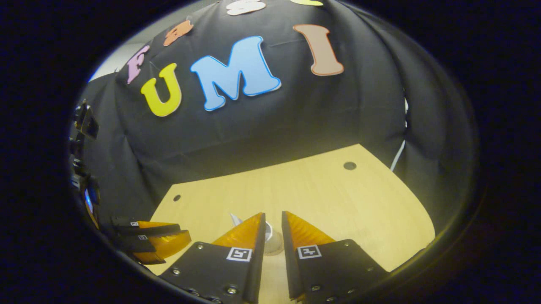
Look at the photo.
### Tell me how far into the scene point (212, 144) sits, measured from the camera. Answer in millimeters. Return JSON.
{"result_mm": 621}

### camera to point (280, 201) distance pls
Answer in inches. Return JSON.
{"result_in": 17.5}

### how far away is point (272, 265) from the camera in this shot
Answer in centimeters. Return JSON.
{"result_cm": 24.5}

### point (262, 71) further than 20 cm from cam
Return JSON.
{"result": true}

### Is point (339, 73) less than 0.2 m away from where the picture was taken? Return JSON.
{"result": false}

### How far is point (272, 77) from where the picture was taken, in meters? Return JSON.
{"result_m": 0.419}

